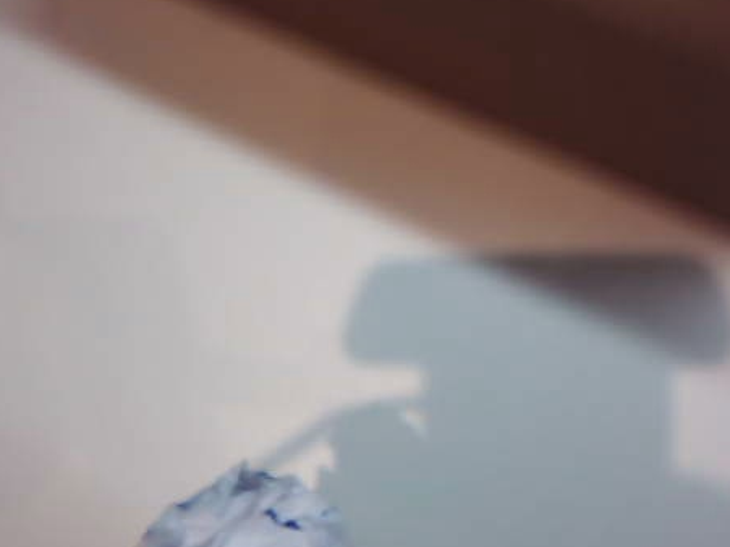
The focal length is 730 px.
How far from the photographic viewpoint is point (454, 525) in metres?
0.167

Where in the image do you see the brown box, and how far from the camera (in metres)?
(505, 54), 0.140 metres

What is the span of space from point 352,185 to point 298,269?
2.5 cm

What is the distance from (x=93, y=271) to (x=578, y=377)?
12.3cm

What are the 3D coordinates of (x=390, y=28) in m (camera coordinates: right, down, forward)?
(0.005, -0.050, 0.154)

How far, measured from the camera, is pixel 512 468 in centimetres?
16.7

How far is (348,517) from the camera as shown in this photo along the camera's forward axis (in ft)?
0.556

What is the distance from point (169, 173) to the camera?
19.1 centimetres

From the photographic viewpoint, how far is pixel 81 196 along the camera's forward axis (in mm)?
193

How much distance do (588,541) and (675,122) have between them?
0.091 meters

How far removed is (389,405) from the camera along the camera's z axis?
0.173 meters

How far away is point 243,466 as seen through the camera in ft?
0.575

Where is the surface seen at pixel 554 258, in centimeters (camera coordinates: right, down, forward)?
(4.4, -0.3, 17.4)

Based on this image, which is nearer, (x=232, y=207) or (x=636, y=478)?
(x=636, y=478)

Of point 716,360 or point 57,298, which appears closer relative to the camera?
point 716,360

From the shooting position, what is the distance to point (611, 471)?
0.539 feet

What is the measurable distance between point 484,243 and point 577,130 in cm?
3.5

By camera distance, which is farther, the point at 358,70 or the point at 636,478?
the point at 358,70
